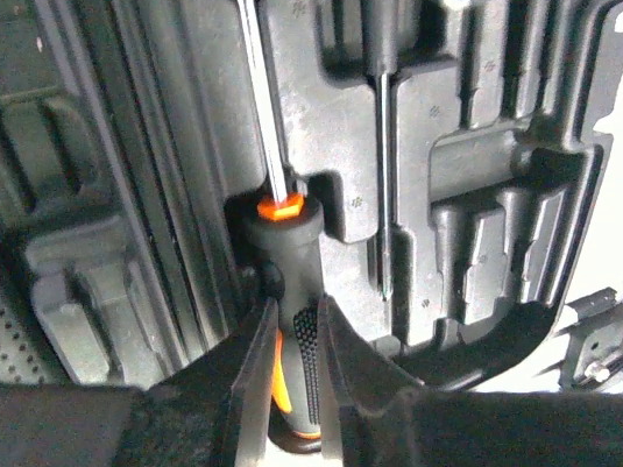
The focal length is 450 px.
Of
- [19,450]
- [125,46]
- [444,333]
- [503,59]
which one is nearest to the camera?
[19,450]

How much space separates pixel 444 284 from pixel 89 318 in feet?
0.399

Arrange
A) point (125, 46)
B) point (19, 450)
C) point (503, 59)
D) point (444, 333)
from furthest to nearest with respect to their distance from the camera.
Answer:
point (444, 333) → point (503, 59) → point (125, 46) → point (19, 450)

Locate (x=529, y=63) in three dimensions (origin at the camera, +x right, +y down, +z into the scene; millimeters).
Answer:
(64, -50, 136)

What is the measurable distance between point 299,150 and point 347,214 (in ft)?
0.087

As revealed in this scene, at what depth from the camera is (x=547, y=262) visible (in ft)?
0.596

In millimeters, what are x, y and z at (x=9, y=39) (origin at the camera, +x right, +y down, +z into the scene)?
(-59, -38, 88)

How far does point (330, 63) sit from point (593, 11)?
3.26 inches

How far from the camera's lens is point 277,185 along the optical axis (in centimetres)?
11.8

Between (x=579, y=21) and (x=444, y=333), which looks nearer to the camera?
(x=579, y=21)

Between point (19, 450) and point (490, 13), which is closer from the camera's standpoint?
point (19, 450)

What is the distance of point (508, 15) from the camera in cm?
13.2

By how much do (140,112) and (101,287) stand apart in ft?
0.152

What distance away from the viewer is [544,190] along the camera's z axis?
0.544ft

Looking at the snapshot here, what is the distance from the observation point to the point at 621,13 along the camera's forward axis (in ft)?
0.452

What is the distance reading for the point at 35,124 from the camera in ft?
0.352

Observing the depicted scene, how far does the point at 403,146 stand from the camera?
0.131m

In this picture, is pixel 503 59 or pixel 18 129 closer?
pixel 18 129

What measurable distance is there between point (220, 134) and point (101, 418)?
0.270ft

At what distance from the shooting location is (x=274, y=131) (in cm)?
11.1

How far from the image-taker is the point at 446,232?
0.159 m

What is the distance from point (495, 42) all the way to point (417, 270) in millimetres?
73

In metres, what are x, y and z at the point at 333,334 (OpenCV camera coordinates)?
(0.005, 0.024, 0.106)
